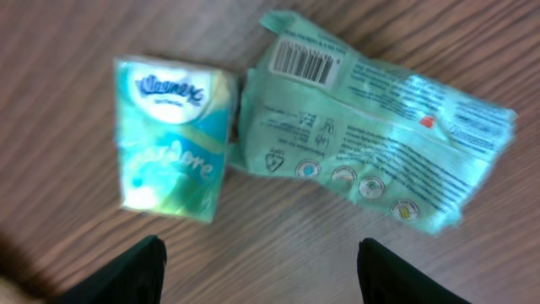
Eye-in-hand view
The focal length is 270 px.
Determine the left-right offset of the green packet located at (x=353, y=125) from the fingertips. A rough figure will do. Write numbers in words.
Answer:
Right by four centimetres
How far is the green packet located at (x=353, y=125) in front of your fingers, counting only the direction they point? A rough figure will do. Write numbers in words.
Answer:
Five centimetres
